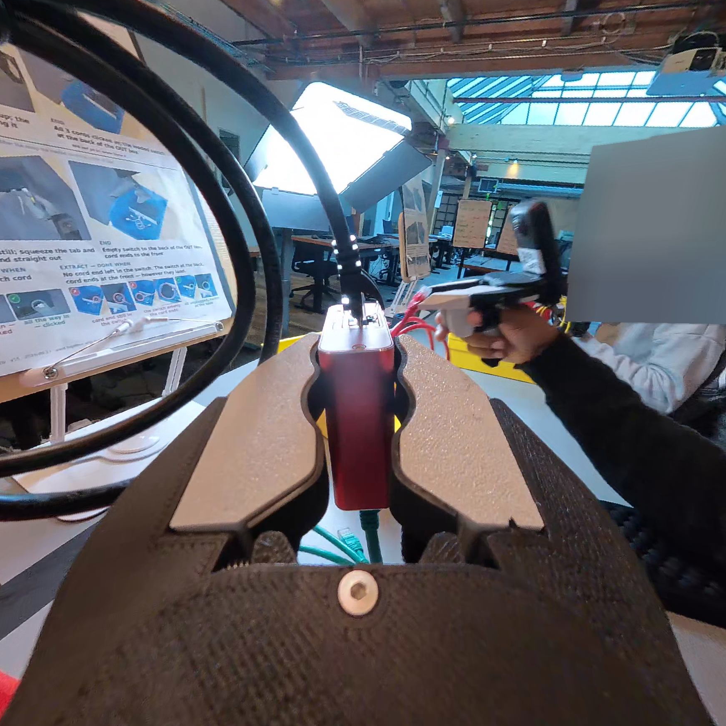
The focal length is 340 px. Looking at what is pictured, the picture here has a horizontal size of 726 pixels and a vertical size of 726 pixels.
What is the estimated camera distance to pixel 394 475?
0.241 feet

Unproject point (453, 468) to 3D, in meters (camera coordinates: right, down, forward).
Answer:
(0.020, 0.023, 0.074)

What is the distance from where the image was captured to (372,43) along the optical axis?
450.6 centimetres

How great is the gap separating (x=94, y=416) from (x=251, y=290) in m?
1.998

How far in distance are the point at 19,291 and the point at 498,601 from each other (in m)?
0.420

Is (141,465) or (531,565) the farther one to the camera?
(141,465)

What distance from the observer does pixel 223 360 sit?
111mm

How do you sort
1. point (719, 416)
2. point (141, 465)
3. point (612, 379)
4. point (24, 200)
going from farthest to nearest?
point (719, 416) → point (141, 465) → point (612, 379) → point (24, 200)

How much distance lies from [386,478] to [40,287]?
1.238 feet

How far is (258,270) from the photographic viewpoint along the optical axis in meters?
2.336

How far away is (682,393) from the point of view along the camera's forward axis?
837 millimetres

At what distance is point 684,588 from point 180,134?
1.713 ft

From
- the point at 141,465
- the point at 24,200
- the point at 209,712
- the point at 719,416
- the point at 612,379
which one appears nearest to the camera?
the point at 209,712

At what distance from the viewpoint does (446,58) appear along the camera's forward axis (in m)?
4.399

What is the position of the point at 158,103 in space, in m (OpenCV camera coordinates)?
(-0.046, -0.059, 0.076)

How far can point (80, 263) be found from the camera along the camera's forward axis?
339 millimetres

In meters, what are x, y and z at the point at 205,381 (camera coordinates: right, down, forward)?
(-0.051, 0.006, 0.110)

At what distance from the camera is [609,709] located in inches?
1.57

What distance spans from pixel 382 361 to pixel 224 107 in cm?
635.7

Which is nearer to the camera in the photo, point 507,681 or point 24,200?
point 507,681

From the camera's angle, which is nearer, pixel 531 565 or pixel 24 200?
pixel 531 565

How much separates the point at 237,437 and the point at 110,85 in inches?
3.17

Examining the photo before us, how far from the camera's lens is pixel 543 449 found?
3.12 inches
